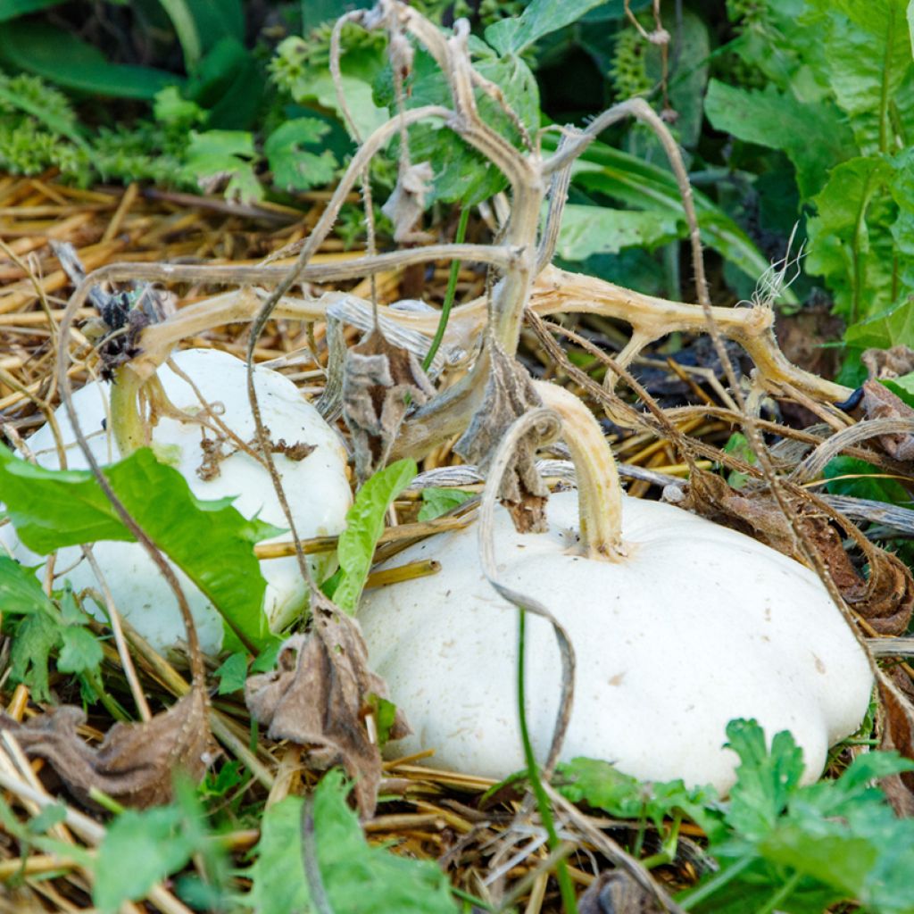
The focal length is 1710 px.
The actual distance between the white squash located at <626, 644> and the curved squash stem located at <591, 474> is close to 3 inches.
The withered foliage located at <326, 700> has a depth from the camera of 25 inches.
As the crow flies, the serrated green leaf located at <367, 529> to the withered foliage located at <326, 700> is 3 inches.
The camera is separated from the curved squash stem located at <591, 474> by 28 inches.
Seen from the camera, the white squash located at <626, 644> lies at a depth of 26 inches.
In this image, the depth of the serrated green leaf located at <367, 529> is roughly 27 inches.
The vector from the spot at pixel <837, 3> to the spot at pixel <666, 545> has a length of 14 inches.
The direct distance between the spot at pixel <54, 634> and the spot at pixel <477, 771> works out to 7 inches.
